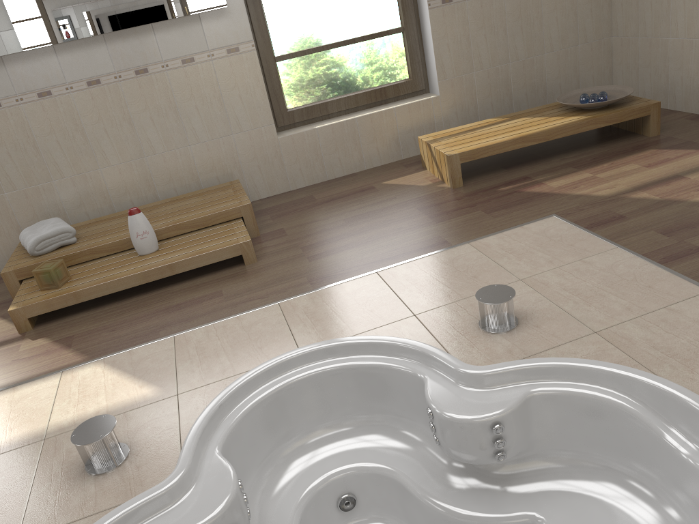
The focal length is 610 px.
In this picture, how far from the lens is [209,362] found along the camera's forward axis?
251cm

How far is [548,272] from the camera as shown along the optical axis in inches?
104

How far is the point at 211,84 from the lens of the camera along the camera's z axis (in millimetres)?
4054

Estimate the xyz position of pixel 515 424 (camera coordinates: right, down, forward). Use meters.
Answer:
(0.55, 0.54, 2.01)

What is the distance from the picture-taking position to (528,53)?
4632 millimetres

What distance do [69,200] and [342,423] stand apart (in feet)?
8.68

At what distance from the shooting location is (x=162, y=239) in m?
3.61

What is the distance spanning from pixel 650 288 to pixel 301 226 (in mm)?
2045

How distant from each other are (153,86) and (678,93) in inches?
144

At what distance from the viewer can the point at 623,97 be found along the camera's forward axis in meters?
3.88

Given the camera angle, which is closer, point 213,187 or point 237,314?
point 237,314

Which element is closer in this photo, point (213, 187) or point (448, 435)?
point (448, 435)

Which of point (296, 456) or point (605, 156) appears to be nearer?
point (296, 456)

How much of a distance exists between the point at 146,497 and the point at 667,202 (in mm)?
2703

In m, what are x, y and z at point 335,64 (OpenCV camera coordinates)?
(-0.10, -1.45, 4.43)

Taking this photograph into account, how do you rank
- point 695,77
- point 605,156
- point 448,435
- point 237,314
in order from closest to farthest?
point 448,435
point 237,314
point 605,156
point 695,77

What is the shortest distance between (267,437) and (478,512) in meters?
0.83

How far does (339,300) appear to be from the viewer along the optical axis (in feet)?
9.11

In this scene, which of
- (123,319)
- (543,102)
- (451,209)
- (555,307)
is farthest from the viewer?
(543,102)

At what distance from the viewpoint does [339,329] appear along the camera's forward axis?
100 inches

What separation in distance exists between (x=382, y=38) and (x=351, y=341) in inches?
112

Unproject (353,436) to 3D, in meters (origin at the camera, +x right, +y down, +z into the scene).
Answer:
(0.02, 0.71, 2.48)

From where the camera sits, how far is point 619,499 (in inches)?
77.9
